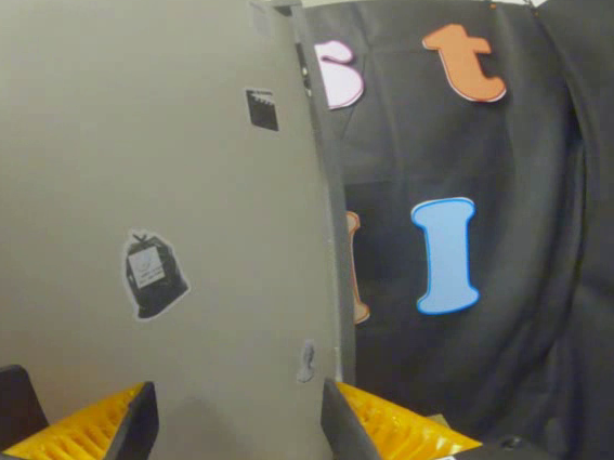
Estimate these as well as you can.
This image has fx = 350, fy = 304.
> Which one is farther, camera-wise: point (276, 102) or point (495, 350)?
point (495, 350)
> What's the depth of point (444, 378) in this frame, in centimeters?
78.0 cm
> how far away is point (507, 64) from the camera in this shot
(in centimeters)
69.6 cm
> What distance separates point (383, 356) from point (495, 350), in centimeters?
29.3 cm
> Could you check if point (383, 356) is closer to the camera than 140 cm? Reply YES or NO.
YES
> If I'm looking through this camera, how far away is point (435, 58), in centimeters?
74.0 cm
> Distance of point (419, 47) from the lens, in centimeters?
74.7 cm
